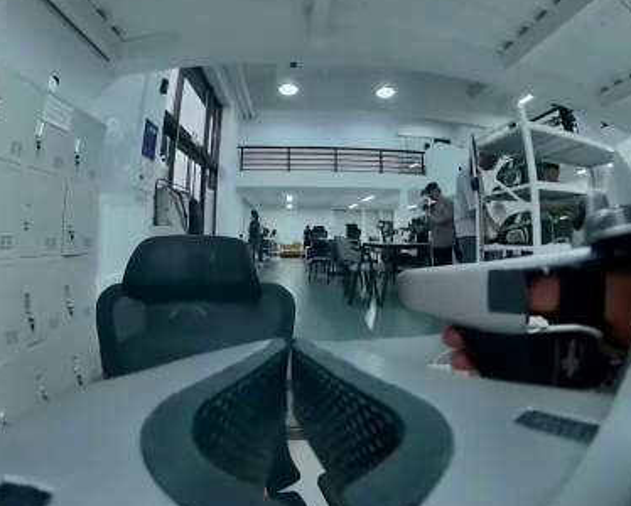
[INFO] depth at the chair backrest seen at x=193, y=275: 0.6 meters.
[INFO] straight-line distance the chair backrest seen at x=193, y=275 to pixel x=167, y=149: 3.7 meters.
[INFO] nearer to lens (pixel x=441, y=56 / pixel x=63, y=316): Pixel x=63, y=316.
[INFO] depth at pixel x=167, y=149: 3.3 meters.
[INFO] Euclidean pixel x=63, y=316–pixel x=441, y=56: 3.4 meters.
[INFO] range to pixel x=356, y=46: 1.7 meters.
